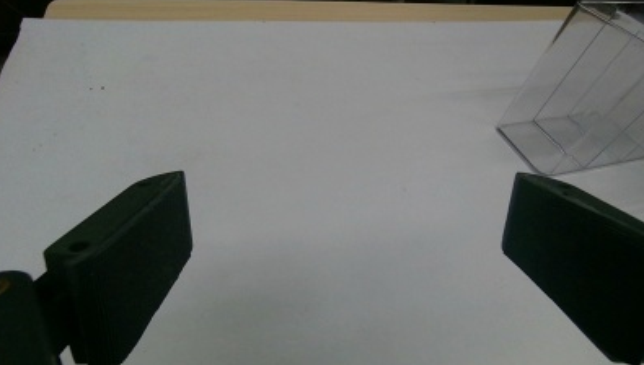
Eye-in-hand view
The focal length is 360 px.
[request] How big is the depth gap between the point at <441, 136> and the point at <516, 228> (centimeters)?
[reply] 18.0 centimetres
[request] Which is at a greater distance from the camera, the point at <216, 173> or the point at <400, 295>?
[reply] the point at <216, 173>
[request] Estimate how far from the lens the box at <591, 95> is. In centimeters, please.
[reply] 22.7 centimetres
[request] When you look at this photo, can you tell me which of the two, the point at <114, 289> or the point at <30, 230>, is positioned farther away from the camera that took it?
[reply] the point at <30, 230>
[request] Please report the distance between the lens and the point at <366, 181>. In centimeters, please.
[reply] 23.4 centimetres
[request] Let me check the distance from the box at <591, 95> to the point at <30, 230>. In centimeters, please.
[reply] 33.6 centimetres
[request] What distance separates the point at <366, 181> from the point at <400, 295> (centimeters)?
[reply] 7.9 centimetres
[request] Estimate the real-world distance between the point at <441, 136> and the point at <516, 228>. In centimeters, please.
[reply] 19.1 centimetres
